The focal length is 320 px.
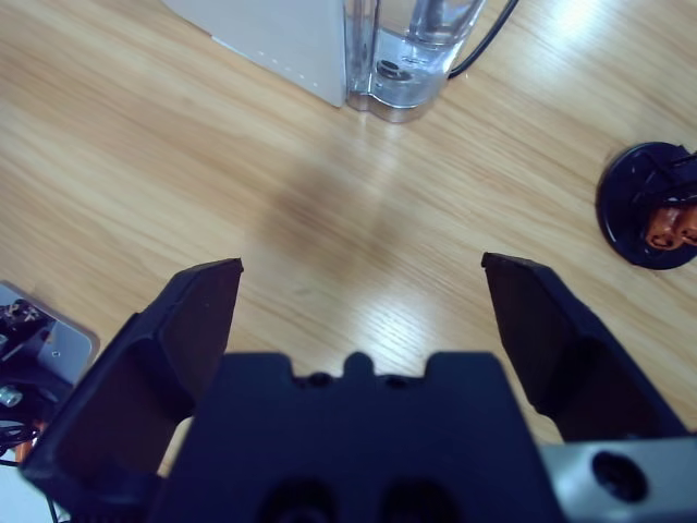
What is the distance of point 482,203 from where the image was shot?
10.95 inches

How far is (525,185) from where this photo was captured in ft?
0.913

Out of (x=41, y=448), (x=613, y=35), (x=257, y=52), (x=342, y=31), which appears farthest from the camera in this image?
(x=613, y=35)

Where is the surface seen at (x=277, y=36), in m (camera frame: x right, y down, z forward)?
(-0.054, -0.164, 0.219)

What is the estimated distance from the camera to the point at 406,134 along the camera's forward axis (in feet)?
0.908

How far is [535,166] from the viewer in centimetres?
27.8

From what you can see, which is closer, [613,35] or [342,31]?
[342,31]

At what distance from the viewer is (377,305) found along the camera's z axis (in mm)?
278

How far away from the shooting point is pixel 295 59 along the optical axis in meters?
0.236

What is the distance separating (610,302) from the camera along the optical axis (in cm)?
28.0

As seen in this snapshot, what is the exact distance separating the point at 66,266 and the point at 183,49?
0.691 ft

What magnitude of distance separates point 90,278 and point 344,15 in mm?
280

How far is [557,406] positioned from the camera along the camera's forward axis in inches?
3.28

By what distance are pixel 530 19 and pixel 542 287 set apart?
0.313 metres

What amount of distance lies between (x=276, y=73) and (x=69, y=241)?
22.7cm

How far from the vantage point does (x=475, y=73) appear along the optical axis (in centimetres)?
27.7

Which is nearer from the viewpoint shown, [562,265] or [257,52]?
[257,52]

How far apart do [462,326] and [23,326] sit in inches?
13.96

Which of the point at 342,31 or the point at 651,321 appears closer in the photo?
the point at 342,31

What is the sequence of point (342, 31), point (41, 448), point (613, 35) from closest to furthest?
point (41, 448), point (342, 31), point (613, 35)

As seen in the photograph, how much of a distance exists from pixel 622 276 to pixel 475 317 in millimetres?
134

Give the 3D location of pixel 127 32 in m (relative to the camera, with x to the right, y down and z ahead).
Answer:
(-0.199, -0.213, 0.273)

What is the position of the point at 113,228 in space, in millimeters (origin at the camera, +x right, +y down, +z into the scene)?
(-206, -41, 273)
